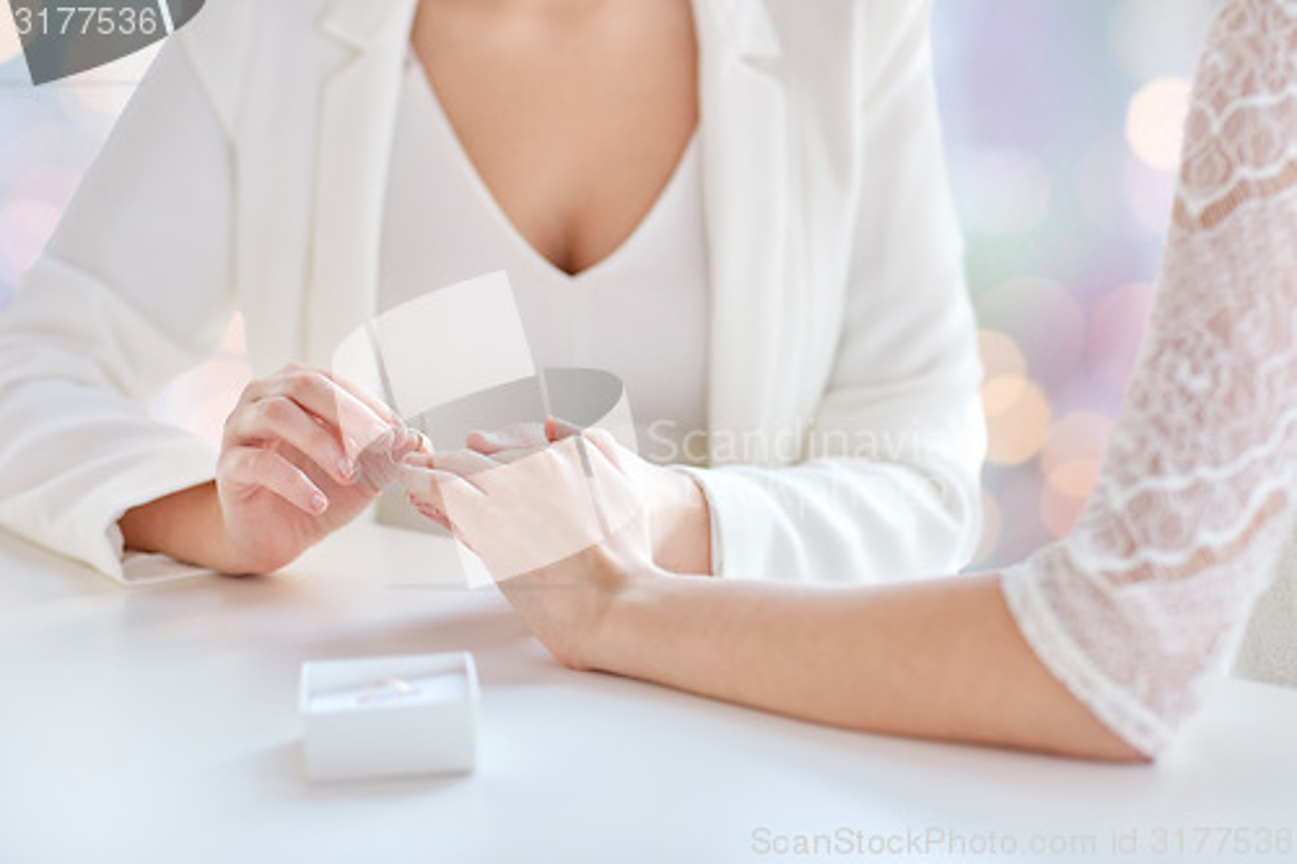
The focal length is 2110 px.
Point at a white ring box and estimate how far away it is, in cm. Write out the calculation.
Pixel: (387, 717)
Endpoints: (302, 725), (475, 709)
Size in the image = √((475 - 302)² + (725 - 709)²) = 174 px
Physical size ≈ 6.5 cm
Distance = focal length × physical size / size in the image = 2110 × 6.5 / 174 = 78.8 cm
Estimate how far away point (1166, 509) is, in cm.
79.2
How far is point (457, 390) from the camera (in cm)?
109.7
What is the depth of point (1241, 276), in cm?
79.3
